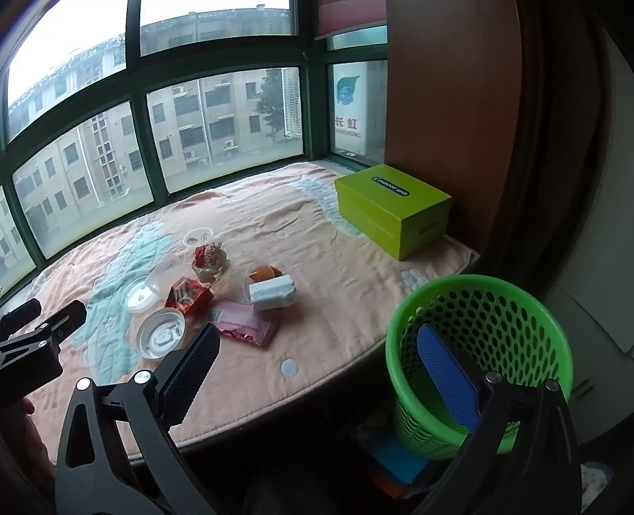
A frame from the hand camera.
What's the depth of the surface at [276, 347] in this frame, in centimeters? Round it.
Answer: Approx. 30 cm.
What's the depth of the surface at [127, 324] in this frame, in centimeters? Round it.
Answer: Approx. 32 cm.
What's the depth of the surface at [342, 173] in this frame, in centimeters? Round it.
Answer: Approx. 78 cm.
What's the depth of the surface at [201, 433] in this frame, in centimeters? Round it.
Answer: Approx. 20 cm.
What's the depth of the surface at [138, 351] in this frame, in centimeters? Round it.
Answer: Approx. 28 cm.
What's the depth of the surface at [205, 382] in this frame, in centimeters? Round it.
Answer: Approx. 25 cm.
